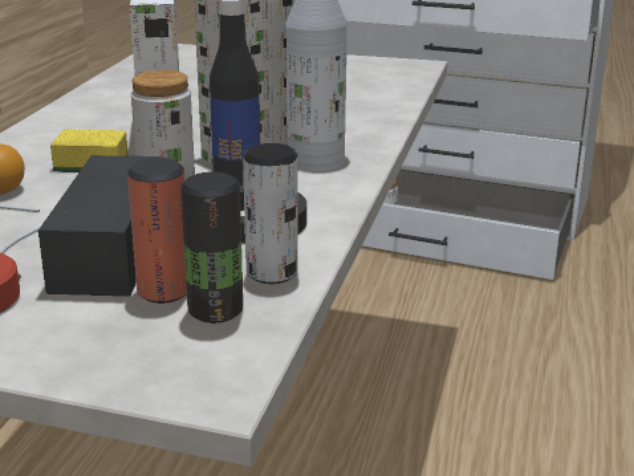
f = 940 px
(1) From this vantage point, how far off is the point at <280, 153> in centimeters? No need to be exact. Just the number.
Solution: 90
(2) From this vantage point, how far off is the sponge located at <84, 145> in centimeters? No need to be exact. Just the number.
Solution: 119
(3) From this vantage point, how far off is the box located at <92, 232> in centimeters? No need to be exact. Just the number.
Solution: 89
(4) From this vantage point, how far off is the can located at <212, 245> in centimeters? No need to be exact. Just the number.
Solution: 84
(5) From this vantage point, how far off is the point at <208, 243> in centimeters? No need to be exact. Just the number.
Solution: 84
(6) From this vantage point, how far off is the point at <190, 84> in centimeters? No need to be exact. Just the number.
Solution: 156
